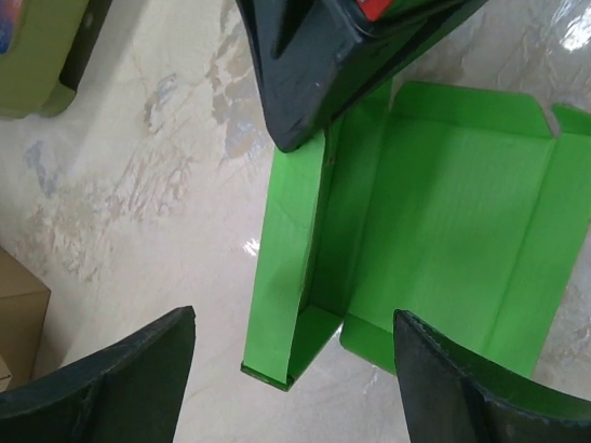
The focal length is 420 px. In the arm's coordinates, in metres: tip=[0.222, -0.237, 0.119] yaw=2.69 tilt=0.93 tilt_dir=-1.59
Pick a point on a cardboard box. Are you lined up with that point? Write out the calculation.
Cardboard box: at (8, 299)
Spot straight below the gripper: (386, 288)
Gap right in the image ≈ -0.320 m
Gap up in the image ≈ -0.026 m
Image right, in the arm's axes = (cos(yaw), sin(yaw)) = (cos(2.69), sin(2.69)) = (-0.900, 0.436)
Image up, in the arm's axes = (-sin(yaw), cos(yaw)) = (-0.436, -0.900)
Move = gap right × image right + gap up × image up = -0.320 × (-0.900, 0.436) + (-0.026) × (-0.436, -0.900) = (0.299, -0.116) m
Target = tip + move = (0.222, -0.237) + (0.299, -0.116) = (0.521, -0.353) m
Length of the move = √(0.299² + (-0.116)²) = 0.321 m
Lined up (within 0.02 m)? 0.321 ≥ 0.02, so no
